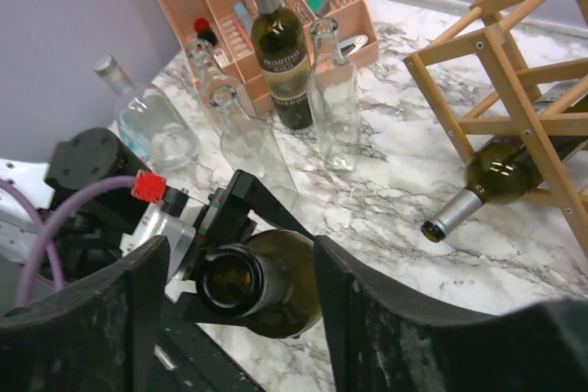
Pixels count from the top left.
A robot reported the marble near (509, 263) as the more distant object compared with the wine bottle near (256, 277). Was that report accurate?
yes

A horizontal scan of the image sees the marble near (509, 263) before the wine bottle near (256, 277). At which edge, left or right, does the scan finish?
left

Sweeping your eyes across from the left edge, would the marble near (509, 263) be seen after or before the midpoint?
after

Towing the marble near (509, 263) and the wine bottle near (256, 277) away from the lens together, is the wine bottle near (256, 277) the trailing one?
yes

